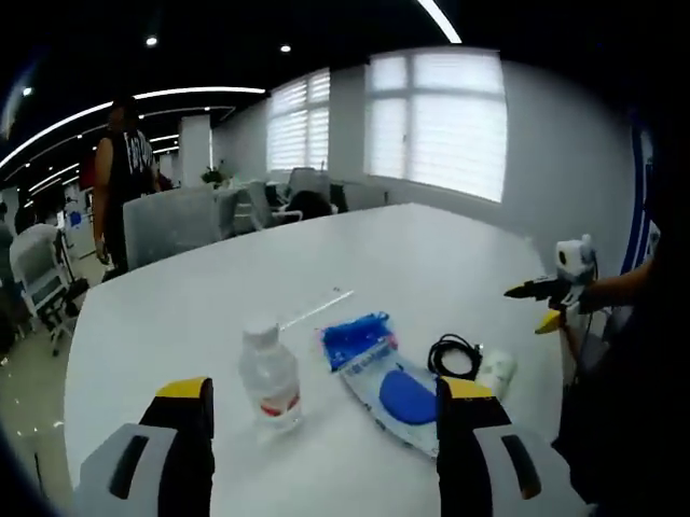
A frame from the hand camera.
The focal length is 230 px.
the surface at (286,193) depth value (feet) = 10
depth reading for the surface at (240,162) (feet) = 16
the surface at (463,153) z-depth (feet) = 6
